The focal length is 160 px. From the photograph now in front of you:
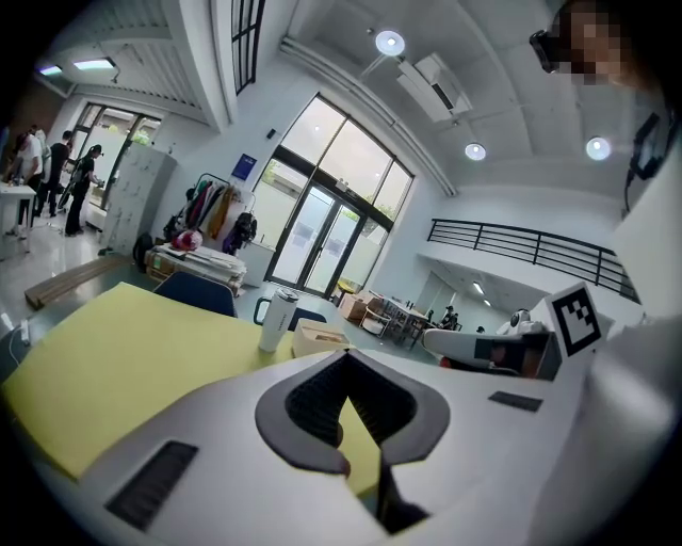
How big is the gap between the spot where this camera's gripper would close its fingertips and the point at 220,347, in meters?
0.57

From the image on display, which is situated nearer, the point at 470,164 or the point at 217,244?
the point at 217,244

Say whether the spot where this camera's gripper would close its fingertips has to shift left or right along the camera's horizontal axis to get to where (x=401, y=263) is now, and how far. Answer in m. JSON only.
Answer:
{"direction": "right", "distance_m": 1.730}

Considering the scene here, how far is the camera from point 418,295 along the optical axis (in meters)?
5.45

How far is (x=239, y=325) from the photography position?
0.59 metres

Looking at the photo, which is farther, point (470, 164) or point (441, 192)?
point (441, 192)

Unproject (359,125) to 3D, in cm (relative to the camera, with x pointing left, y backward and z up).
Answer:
(-42.7, -330.7, 380.0)

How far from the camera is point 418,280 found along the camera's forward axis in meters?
5.23

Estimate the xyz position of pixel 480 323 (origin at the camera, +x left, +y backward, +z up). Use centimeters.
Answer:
(-538.0, -503.6, -205.0)

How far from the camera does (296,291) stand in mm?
3707

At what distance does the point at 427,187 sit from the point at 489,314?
5301 mm

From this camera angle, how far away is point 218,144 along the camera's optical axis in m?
2.01

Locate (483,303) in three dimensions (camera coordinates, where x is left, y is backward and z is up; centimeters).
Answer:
(-559.3, -516.9, -127.2)

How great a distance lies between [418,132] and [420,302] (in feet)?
18.07

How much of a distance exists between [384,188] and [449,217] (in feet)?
7.63

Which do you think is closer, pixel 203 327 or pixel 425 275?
pixel 203 327

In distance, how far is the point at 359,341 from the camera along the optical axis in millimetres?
2711

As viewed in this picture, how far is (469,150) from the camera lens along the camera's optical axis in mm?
2818

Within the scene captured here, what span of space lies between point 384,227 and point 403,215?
649 millimetres

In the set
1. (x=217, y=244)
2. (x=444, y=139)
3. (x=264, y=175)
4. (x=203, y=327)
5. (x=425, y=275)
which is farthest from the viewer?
(x=425, y=275)

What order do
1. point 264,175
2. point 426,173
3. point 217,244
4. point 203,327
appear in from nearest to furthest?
point 203,327, point 217,244, point 264,175, point 426,173

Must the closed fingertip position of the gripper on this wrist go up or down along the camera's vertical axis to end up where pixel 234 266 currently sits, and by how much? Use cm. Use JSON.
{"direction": "up", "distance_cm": 12.7}

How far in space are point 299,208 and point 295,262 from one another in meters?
1.23

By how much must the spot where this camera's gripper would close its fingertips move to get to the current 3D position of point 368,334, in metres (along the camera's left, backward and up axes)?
(-0.513, -3.090, -1.255)

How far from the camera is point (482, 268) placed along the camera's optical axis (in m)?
3.21

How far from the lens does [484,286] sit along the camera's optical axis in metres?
4.29

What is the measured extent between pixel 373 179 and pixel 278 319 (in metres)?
4.46
